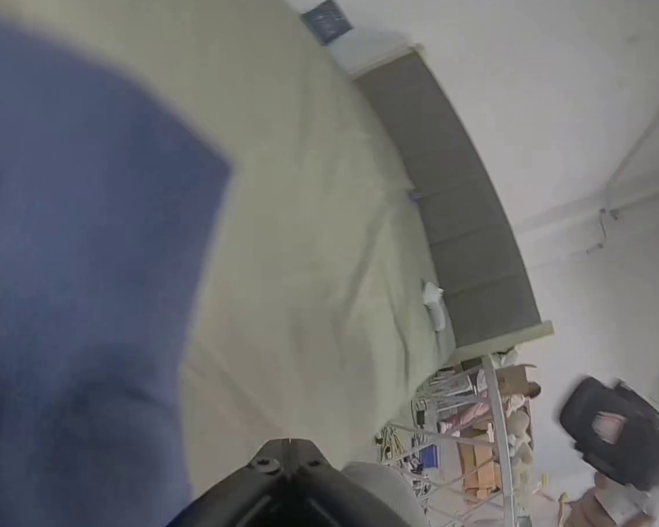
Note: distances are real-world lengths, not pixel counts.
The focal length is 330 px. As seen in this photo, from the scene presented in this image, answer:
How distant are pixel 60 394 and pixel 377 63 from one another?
149.8 cm

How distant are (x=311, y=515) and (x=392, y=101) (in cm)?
133.4

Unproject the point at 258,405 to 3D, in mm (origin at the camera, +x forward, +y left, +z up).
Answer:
(208, 48, -97)

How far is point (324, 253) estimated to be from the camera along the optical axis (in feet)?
1.281

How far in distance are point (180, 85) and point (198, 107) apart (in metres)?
0.028

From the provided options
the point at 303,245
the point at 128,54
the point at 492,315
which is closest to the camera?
the point at 128,54

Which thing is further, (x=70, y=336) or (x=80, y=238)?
(x=80, y=238)

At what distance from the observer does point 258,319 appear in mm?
243

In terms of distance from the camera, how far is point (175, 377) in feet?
0.509

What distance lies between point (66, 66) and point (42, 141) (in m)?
0.075

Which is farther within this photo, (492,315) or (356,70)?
(356,70)

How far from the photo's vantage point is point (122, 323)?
5.45 inches

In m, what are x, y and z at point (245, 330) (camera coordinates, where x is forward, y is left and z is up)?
(0.226, 0.060, -0.047)

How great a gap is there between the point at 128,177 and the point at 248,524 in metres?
0.195

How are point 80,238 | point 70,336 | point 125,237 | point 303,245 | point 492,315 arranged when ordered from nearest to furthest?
point 70,336 → point 80,238 → point 125,237 → point 303,245 → point 492,315

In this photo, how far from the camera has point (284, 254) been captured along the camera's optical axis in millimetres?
308

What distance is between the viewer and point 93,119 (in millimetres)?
161

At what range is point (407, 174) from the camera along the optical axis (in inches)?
43.86

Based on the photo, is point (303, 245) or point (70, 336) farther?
point (303, 245)

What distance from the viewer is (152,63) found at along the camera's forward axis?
0.762 feet

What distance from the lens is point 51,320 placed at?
0.105 meters

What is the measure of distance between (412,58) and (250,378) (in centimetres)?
140.9

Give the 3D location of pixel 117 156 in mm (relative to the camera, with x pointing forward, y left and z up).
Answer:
(171, 129, 71)
